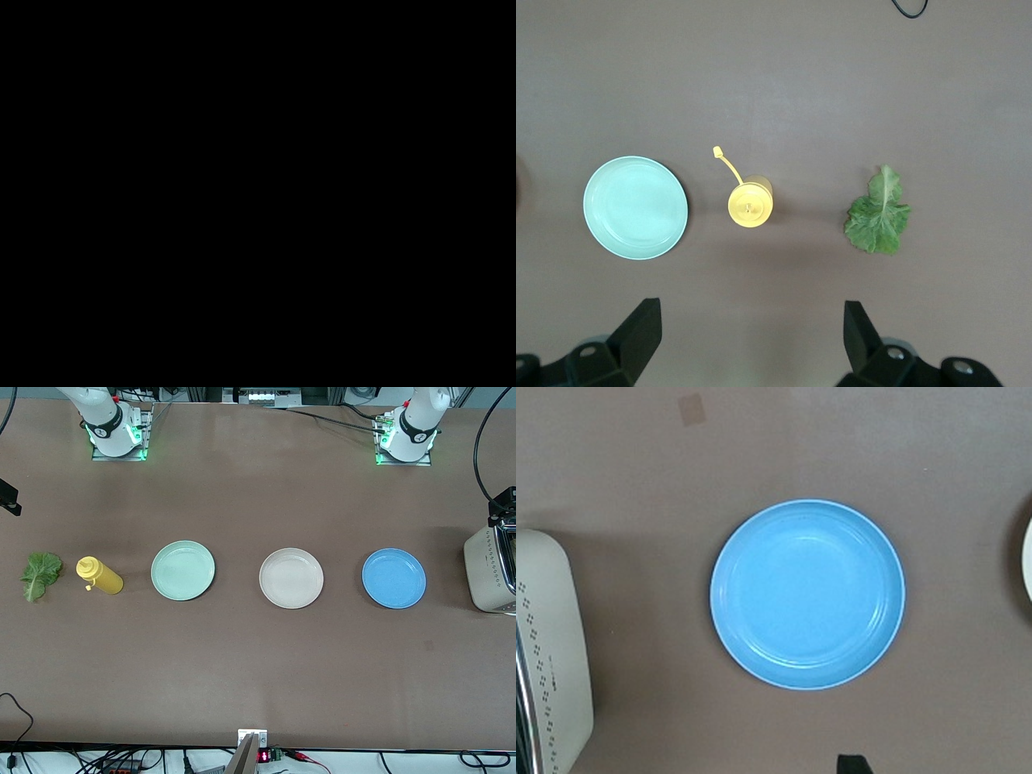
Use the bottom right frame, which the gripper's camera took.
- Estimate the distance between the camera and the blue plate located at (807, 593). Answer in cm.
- approx. 57.4 cm
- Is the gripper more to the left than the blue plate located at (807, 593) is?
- yes
